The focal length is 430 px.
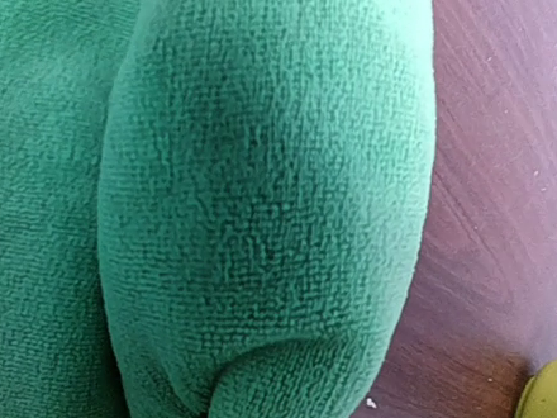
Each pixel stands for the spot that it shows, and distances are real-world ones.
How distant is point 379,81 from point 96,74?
0.055 m

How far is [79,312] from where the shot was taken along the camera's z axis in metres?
0.077

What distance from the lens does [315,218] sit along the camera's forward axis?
0.061m

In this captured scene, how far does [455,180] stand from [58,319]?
19.9cm

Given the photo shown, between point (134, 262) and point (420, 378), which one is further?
point (420, 378)

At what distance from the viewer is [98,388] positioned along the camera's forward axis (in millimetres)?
80

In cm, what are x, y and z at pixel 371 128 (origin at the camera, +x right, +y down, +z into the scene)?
(1.4, -1.2, 6.3)

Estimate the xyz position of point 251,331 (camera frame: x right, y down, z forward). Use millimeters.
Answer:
(-4, 19, 64)

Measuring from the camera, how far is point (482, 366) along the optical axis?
24.5 cm

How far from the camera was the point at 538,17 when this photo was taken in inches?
13.32

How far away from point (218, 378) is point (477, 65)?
24.8 centimetres

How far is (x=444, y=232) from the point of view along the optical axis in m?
0.208

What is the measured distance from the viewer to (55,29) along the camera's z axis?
0.246ft

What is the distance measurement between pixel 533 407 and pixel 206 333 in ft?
1.095

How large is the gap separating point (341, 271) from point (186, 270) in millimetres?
24

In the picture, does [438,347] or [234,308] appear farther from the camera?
[438,347]

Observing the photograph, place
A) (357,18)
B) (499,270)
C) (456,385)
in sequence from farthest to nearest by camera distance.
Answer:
(499,270), (456,385), (357,18)

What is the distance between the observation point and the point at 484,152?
9.37 inches

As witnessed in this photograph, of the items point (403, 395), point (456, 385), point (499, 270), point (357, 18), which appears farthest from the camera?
point (499, 270)

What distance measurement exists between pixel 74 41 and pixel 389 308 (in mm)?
79

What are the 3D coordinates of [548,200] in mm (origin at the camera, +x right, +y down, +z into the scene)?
(234, -6, 321)

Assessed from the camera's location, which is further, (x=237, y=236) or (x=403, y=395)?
(x=403, y=395)

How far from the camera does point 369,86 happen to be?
0.202 feet
